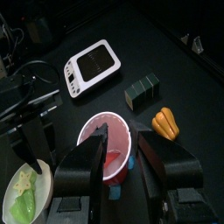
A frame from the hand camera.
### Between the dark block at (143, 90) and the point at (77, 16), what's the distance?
20.3 inches

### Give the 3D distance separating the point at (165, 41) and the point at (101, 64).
10.0 inches

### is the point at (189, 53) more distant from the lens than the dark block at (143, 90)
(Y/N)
Y

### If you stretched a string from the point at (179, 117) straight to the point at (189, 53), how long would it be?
7.9 inches

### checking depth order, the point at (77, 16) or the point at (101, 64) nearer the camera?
the point at (101, 64)

